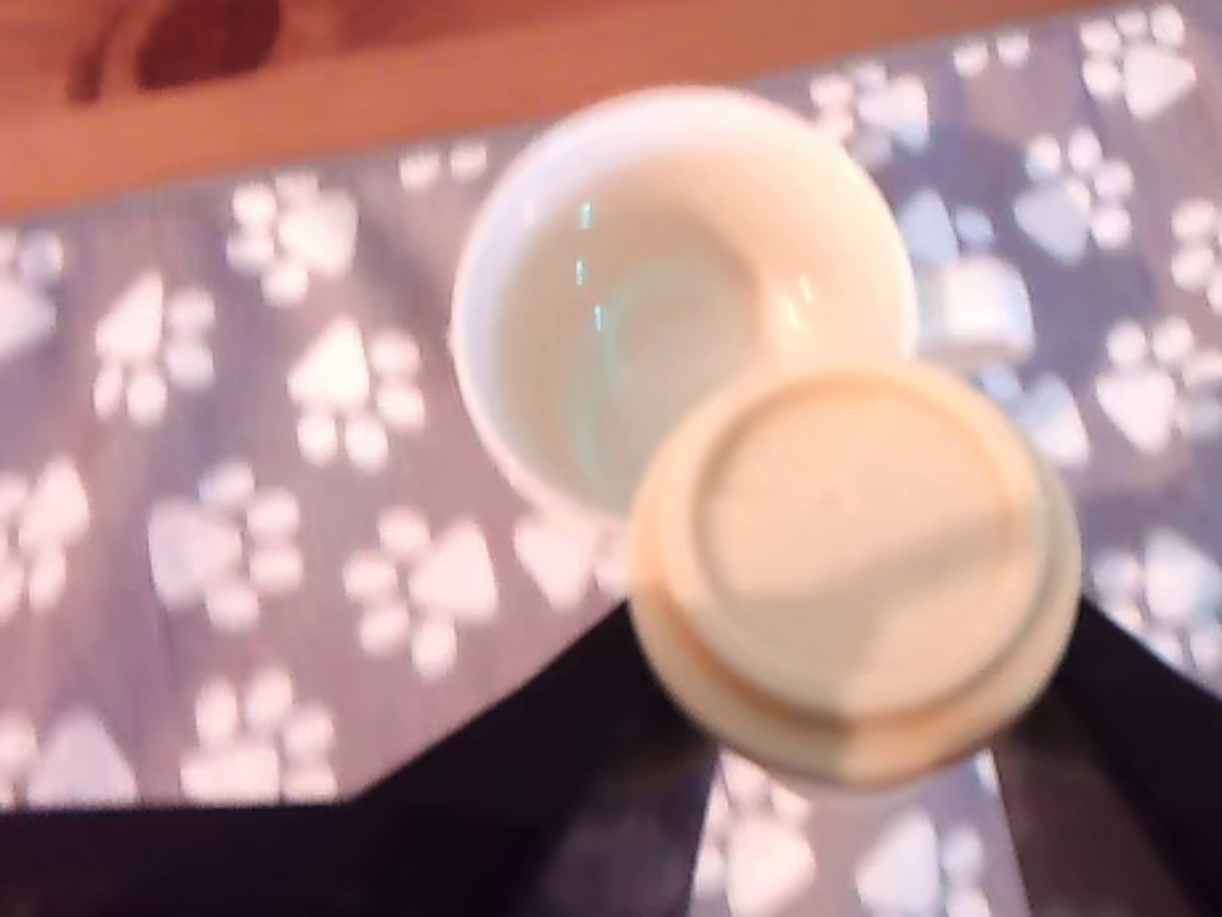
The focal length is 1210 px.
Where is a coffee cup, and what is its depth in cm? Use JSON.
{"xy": [678, 296], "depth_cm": 28.5}
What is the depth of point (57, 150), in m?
0.291
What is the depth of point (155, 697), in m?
0.258
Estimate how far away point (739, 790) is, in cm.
25.4
